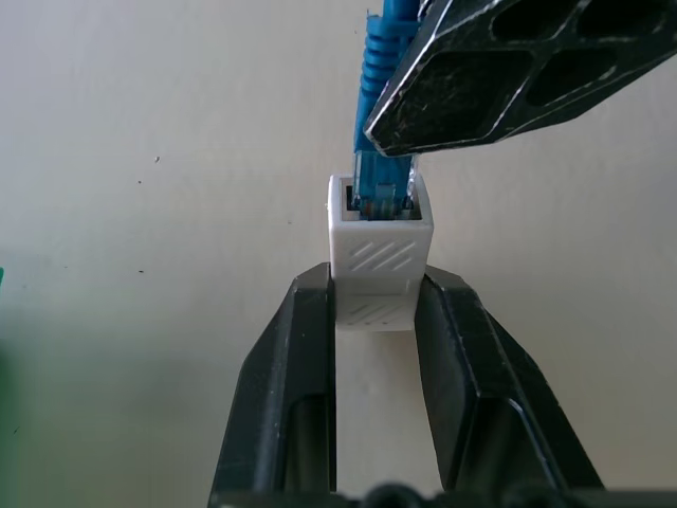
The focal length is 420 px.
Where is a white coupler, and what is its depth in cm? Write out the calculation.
Position in the image: (379, 249)
Edge pixels: (331, 254), (428, 253)
Size in the image = sqrt((428 - 331)**2 + (254 - 253)**2) = 97 px
Physical size ~ 2.0 cm
Depth = focal length * physical size / size in the image = 420 * 2.0 / 97 = 8.7 cm
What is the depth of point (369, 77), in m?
0.071
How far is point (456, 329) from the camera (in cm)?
7.1
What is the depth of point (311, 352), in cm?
6.6
